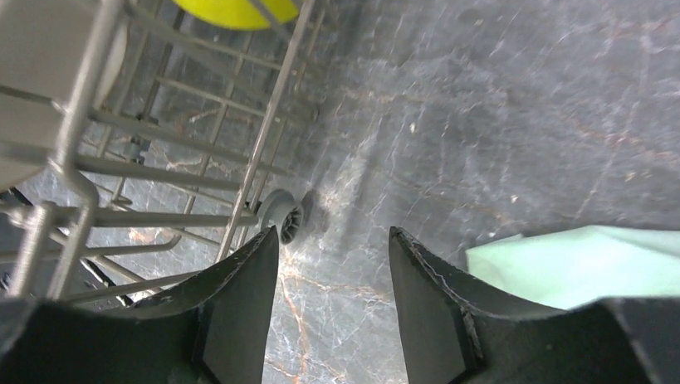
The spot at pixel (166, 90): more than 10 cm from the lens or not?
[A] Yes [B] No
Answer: [A] Yes
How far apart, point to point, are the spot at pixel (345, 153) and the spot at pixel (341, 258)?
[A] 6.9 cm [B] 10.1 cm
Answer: [A] 6.9 cm
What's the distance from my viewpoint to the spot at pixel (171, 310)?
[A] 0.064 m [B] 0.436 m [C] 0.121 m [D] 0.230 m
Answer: [A] 0.064 m
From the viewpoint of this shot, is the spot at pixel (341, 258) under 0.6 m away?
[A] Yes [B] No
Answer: [A] Yes
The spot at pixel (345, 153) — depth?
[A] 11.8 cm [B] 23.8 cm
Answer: [B] 23.8 cm
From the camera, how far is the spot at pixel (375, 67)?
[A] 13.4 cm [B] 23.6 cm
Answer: [B] 23.6 cm
